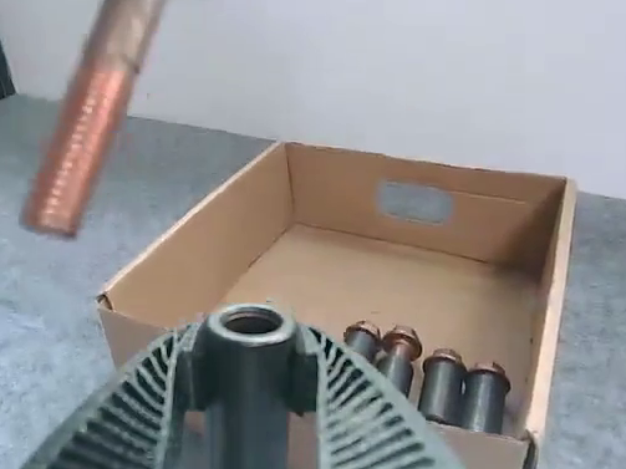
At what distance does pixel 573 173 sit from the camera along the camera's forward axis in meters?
0.43

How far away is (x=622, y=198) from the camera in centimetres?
42.1

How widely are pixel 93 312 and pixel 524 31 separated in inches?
13.35

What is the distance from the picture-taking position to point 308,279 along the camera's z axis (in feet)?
1.14

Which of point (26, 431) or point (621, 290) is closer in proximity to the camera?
point (26, 431)

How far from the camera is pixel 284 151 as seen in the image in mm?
372

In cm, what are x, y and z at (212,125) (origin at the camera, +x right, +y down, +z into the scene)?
(-10.0, -10.9, 56.1)

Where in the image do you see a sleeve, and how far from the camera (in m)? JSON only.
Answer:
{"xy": [247, 396], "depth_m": 0.111}

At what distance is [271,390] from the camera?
11.2 centimetres

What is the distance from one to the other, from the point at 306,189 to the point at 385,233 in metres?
0.06

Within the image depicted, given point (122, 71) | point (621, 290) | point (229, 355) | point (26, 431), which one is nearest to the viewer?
point (122, 71)

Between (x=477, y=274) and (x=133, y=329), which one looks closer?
(x=133, y=329)

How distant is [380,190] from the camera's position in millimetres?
362

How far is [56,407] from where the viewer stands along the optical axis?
0.915 ft

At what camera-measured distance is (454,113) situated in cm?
44.6

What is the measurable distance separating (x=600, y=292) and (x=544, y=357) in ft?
0.51

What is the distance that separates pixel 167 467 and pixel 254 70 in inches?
18.19

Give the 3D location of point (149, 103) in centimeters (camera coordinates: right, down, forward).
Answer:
(-16.9, -13.6, 58.5)
